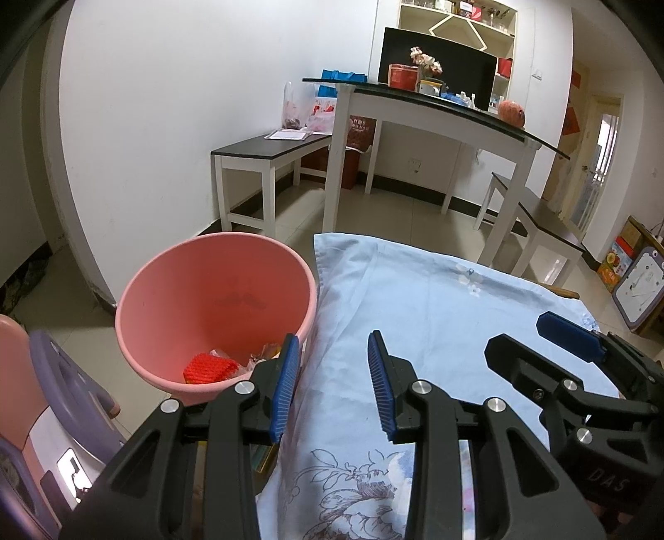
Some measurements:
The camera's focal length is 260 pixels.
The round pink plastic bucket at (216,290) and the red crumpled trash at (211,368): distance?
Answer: 117 mm or so.
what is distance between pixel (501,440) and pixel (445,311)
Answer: The distance is about 275 mm.
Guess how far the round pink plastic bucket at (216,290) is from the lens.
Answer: Looks like 358 mm.
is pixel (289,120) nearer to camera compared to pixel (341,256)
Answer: Nope.
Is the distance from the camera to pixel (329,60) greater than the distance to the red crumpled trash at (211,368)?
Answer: Yep.
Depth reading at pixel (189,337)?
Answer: 346 mm, roughly.
